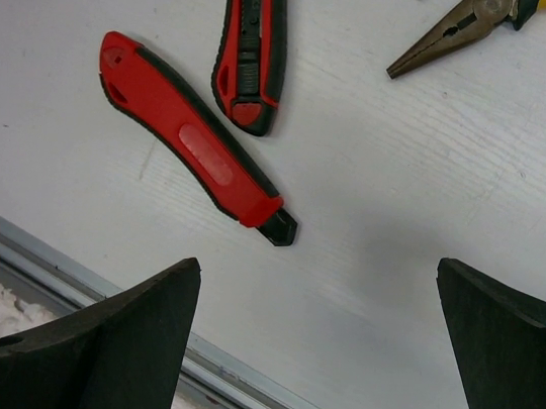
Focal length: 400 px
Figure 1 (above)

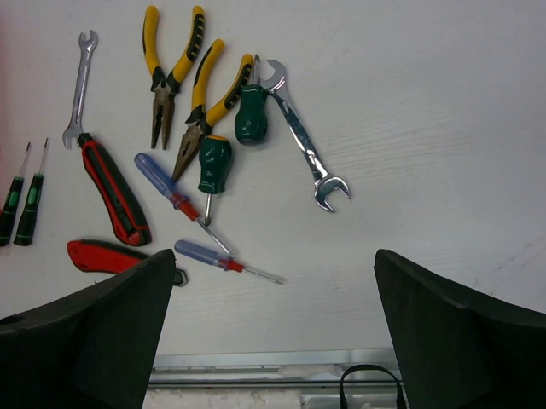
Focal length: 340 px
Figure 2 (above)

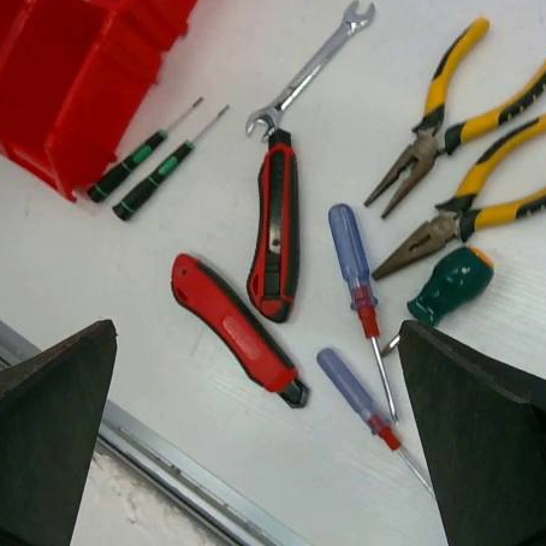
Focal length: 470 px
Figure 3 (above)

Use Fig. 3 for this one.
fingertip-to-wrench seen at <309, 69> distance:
13 inches.
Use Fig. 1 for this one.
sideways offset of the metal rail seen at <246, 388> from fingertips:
2 inches to the left.
